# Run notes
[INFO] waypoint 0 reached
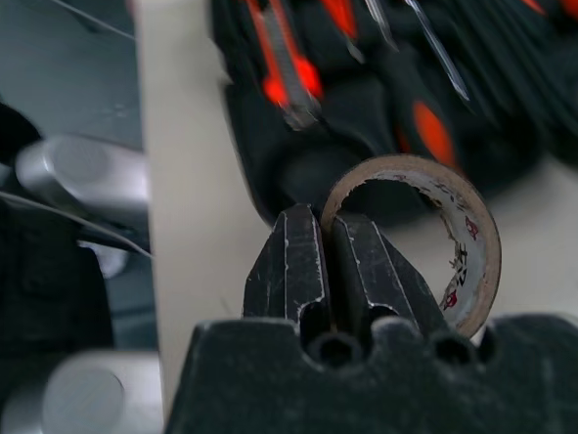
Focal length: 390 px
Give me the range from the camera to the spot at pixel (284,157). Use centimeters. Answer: ~20.1 centimetres
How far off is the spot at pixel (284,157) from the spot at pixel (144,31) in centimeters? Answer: ~17.1 centimetres
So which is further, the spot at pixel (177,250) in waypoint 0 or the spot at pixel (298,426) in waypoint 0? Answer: the spot at pixel (177,250) in waypoint 0
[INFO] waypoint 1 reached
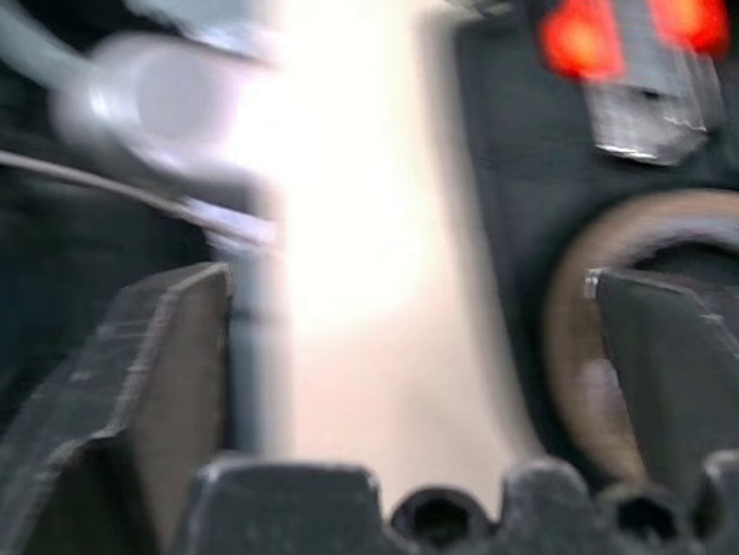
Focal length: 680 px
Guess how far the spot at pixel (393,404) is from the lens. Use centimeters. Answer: ~16.5 centimetres
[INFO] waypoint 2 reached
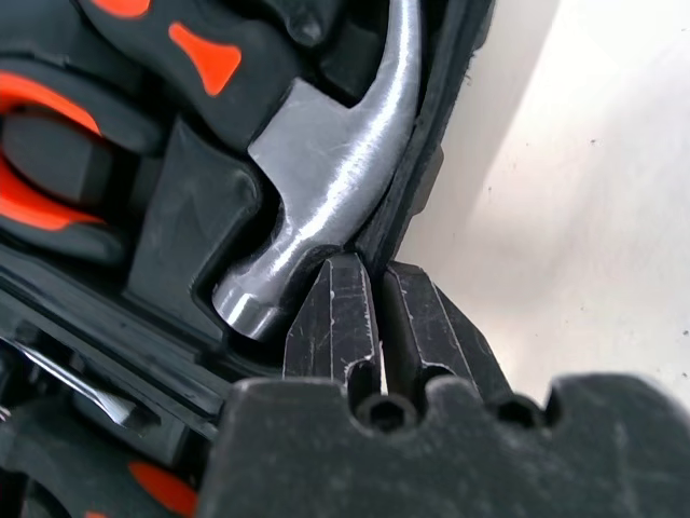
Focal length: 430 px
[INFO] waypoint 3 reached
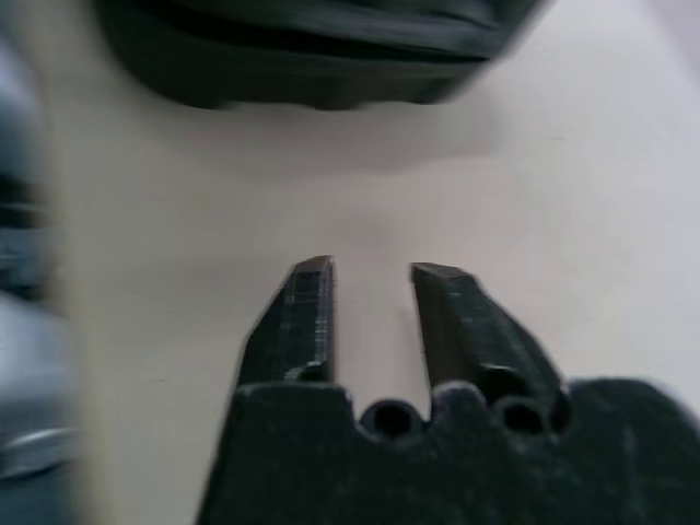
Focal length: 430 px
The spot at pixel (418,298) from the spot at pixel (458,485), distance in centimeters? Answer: ~5.0 centimetres
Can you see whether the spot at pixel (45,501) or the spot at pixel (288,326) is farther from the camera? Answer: the spot at pixel (45,501)
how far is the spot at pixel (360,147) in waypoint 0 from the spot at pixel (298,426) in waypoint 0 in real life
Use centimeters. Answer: ~16.1 centimetres
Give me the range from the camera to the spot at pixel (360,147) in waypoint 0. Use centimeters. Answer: ~19.3 centimetres
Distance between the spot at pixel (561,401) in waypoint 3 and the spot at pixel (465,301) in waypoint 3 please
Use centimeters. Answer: ~2.3 centimetres
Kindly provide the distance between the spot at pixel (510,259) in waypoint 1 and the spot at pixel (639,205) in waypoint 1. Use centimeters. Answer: ~2.7 centimetres
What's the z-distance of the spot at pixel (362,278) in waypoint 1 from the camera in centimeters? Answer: ~17.7 centimetres
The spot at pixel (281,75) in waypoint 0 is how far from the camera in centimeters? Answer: ~21.7 centimetres
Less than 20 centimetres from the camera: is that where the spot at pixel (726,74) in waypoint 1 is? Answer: yes
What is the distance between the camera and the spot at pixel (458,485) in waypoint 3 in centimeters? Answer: ~5.0 centimetres
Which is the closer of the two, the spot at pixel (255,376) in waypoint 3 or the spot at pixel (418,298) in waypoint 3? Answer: the spot at pixel (255,376) in waypoint 3
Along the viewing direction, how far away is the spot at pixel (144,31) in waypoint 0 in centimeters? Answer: ~28.3 centimetres
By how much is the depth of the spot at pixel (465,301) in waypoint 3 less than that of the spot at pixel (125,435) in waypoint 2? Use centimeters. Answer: 5.6 centimetres
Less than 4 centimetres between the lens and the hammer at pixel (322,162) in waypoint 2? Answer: no
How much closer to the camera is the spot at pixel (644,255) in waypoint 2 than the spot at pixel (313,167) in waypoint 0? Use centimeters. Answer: 8.5 centimetres
